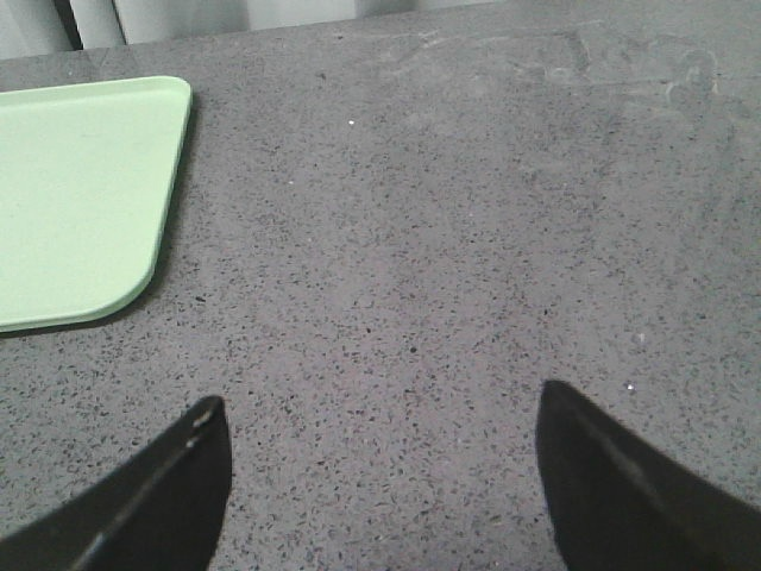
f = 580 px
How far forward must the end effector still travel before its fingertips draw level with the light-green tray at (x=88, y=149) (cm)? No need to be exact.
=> 35 cm.
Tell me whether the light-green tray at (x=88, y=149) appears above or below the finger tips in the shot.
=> Above.
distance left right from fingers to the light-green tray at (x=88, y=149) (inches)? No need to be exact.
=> Left 9 in.
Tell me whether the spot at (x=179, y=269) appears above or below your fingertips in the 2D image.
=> Above.
